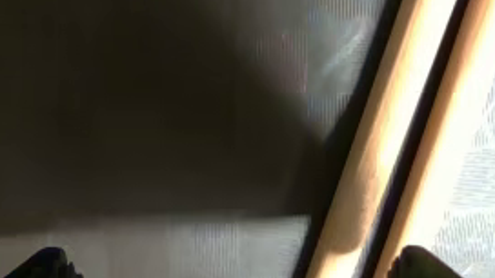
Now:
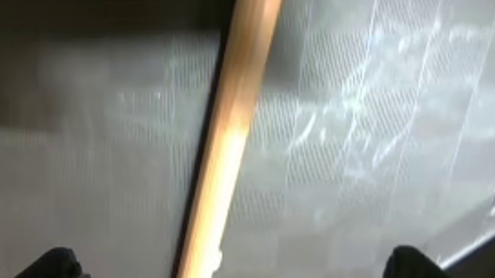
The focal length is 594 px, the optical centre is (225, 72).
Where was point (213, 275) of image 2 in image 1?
out of view
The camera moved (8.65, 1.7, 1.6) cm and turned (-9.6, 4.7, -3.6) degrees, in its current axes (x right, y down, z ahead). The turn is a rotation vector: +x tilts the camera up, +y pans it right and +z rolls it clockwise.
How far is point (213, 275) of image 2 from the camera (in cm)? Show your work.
Same point in image 1: out of view, so can't triangulate
Estimated depth ≈ 13.8 cm
